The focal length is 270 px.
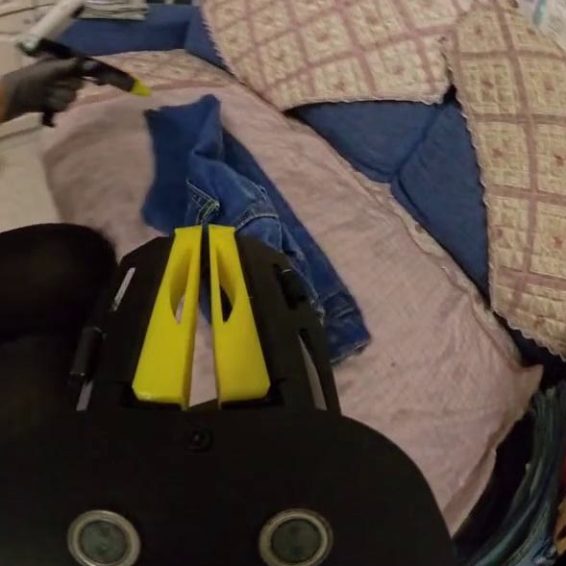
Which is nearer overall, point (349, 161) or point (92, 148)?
point (92, 148)

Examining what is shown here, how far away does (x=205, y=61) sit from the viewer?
2.871 feet

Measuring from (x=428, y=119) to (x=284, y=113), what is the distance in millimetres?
435

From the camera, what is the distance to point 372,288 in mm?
506

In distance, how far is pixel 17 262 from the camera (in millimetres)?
246

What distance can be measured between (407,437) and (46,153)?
3.176ft

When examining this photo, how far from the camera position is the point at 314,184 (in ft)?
1.988

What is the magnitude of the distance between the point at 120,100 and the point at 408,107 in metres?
0.816

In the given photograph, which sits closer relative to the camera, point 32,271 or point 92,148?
point 32,271

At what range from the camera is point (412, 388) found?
0.429 m

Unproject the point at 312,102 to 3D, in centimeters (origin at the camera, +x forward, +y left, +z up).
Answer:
(66.4, -11.0, 50.5)

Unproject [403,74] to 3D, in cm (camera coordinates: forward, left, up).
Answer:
(54.3, -35.1, 50.9)

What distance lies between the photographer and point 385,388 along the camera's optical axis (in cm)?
41.3

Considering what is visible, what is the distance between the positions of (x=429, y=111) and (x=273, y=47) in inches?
20.76

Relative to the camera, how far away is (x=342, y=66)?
592 millimetres

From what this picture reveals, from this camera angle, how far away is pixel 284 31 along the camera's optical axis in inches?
24.62

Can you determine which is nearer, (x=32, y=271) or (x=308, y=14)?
(x=32, y=271)
